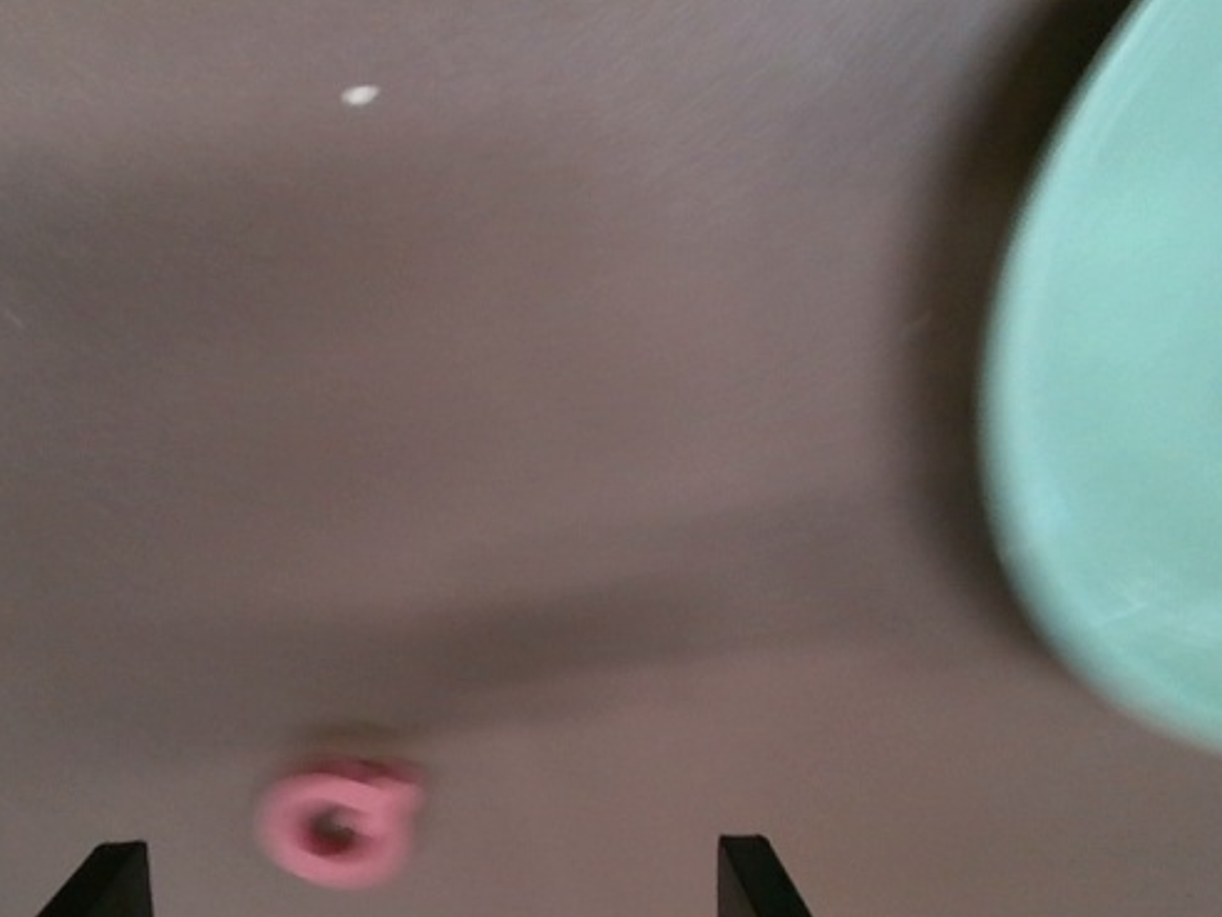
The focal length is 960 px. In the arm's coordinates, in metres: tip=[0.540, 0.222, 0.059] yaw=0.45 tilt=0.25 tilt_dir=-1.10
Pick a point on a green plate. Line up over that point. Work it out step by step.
Green plate: at (1133, 374)
Where the gripper would land: (446, 666)
Gap right in the image ≈ 0.144 m
Gap up in the image ≈ 0.068 m
Image right, in the arm's axes = (cos(yaw), sin(yaw)) = (cos(0.45), sin(0.45)) = (0.900, 0.435)
Image up, in the arm's axes = (-sin(yaw), cos(yaw)) = (-0.435, 0.900)
Move = gap right × image right + gap up × image up = 0.144 × (0.900, 0.435) + 0.068 × (-0.435, 0.900) = (0.100, 0.124) m
Goal = tip + move = (0.540, 0.222) + (0.100, 0.124) = (0.640, 0.346) m
Distance to move = √(0.100² + 0.124²) = 0.159 m
Lined up before moving (within 0.02 m)? 0.159 ≥ 0.02, so no
